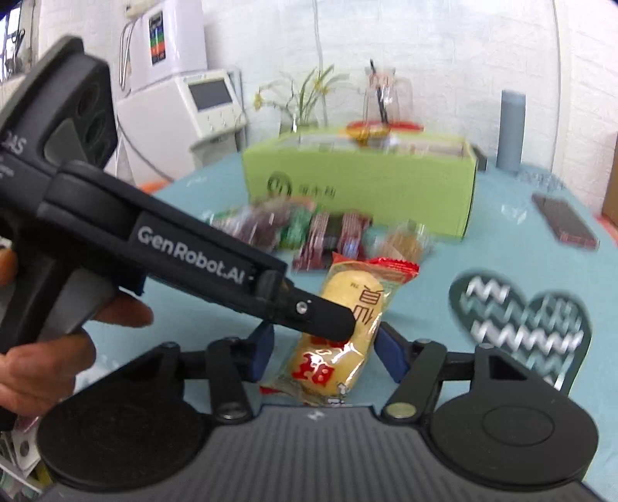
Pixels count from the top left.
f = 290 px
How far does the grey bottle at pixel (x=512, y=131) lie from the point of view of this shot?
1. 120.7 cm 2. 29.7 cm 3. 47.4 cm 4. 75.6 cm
3.

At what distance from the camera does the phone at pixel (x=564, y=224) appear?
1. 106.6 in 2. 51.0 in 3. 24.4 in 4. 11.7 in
4.

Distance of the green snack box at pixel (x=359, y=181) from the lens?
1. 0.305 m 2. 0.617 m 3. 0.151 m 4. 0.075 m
1.

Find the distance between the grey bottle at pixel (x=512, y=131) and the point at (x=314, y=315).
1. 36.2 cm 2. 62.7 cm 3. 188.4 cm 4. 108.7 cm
2.

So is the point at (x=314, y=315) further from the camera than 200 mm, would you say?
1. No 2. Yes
1.

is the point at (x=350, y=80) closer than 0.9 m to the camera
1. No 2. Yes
2.

